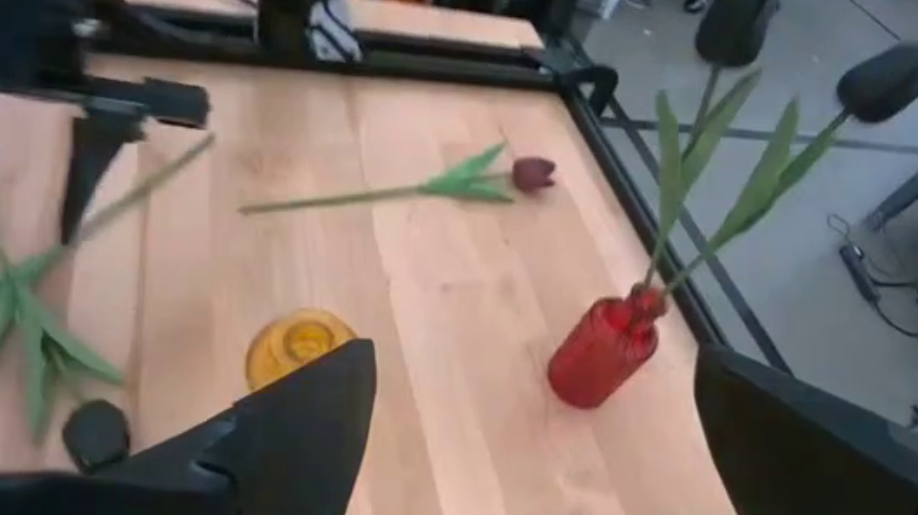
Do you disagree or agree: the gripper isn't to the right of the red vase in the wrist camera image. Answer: Agree.
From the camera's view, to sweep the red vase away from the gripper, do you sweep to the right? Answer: Yes.
